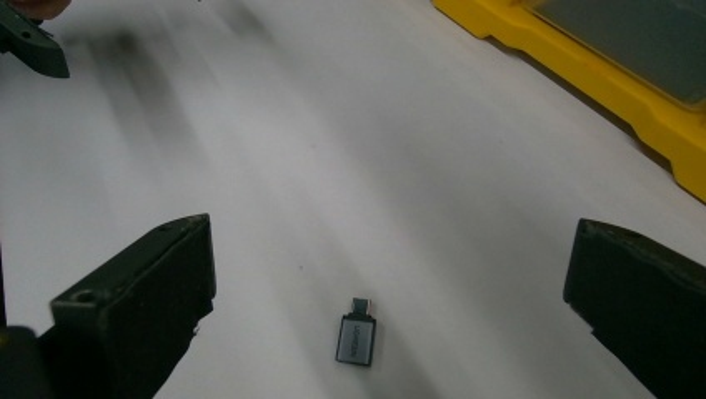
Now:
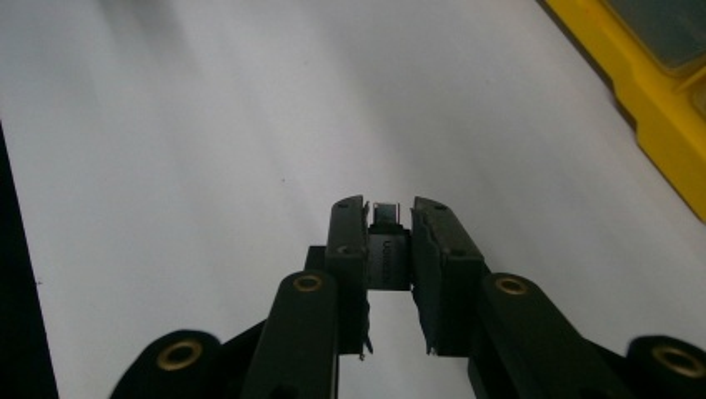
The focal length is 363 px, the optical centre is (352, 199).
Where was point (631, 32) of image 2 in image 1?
[638, 76]
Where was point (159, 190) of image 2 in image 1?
hidden
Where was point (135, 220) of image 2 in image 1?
hidden
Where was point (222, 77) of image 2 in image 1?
[230, 165]
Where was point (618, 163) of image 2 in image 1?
[663, 206]
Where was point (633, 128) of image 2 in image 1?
[668, 169]
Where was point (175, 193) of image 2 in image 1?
hidden
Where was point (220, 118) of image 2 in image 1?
[230, 206]
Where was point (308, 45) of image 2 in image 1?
[315, 126]
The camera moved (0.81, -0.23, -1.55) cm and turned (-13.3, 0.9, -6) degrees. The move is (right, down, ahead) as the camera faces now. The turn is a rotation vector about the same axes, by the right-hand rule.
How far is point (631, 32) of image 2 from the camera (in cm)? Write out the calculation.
Same point in image 1: (638, 76)
Lens distortion: small
Corrected for the turn = (638, 76) rotated by (13.3, -0.9, 6) degrees = (675, 10)
Parallax in x = 675 - 631 = 44 px
Pixels from centre = 675 - 352 = 323 px
Depth = (focal length * move right - pixels from centre * move ahead) / parallax = (363 * 0.81 - 323 * (-1.55)) / 44 = (294.03 - (-500.65)) / 44 = 794.68 / 44 = 18.1 cm
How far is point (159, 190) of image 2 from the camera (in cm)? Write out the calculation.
Same point in image 1: hidden, so can't triangulate
Depth ≈ 19.2 cm
